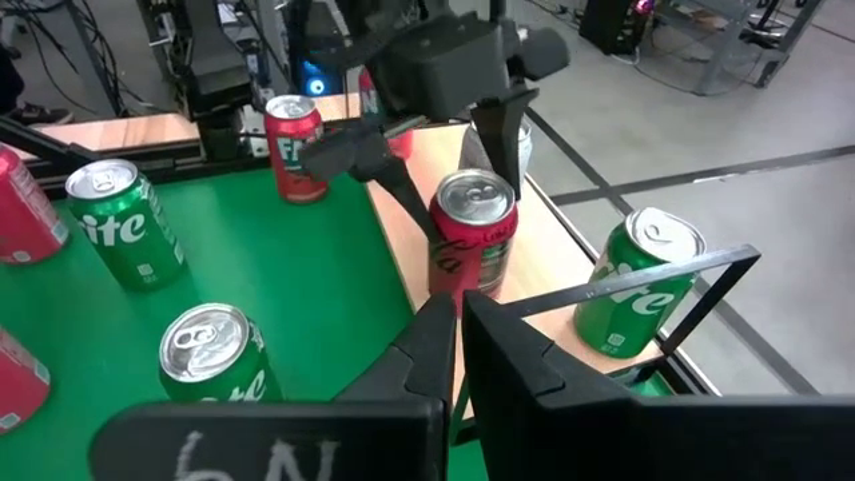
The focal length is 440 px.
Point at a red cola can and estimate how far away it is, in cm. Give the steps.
Position in the image: (291, 115)
Opposite edges: (291, 94), (300, 202)
Size in pixels = sqrt((300 - 291)**2 + (202 - 94)**2) = 108 px
True size ~ 12.7 cm
Depth = focal length * true size / size in pixels = 440 * 12.7 / 108 = 51.7 cm
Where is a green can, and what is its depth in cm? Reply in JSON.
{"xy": [619, 319], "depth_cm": 33.3}
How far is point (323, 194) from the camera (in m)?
0.556
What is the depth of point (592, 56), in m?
3.170
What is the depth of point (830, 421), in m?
0.036
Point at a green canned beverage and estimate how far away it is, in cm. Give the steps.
Position in the image: (116, 209)
Opposite edges: (91, 163), (162, 284)
Size in pixels = sqrt((162 - 91)**2 + (284 - 163)**2) = 140 px
True size ~ 12.9 cm
Depth = focal length * true size / size in pixels = 440 * 12.9 / 140 = 40.5 cm
